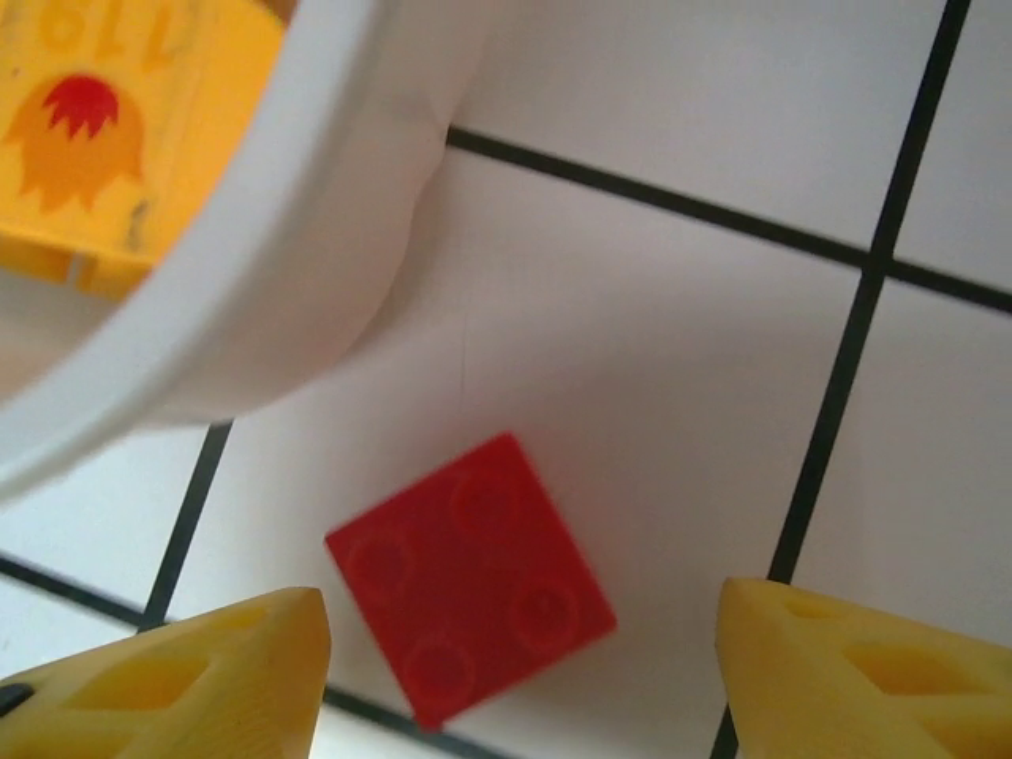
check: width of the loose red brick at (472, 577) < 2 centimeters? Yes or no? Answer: no
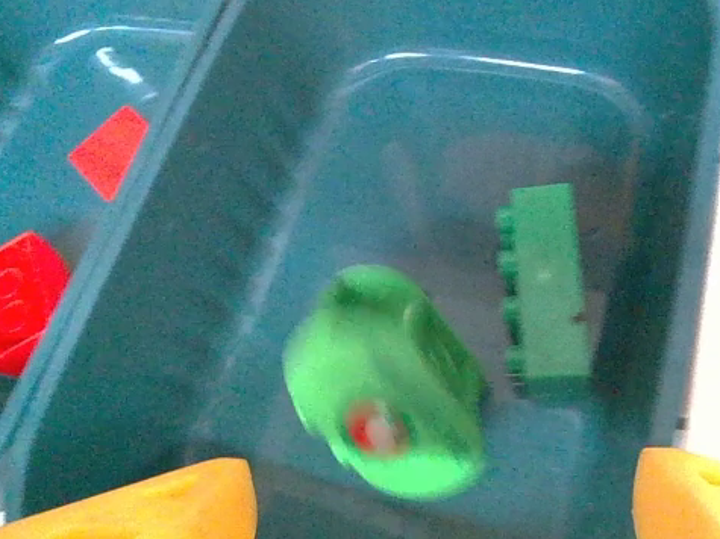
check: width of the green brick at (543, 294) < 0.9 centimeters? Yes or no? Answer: no
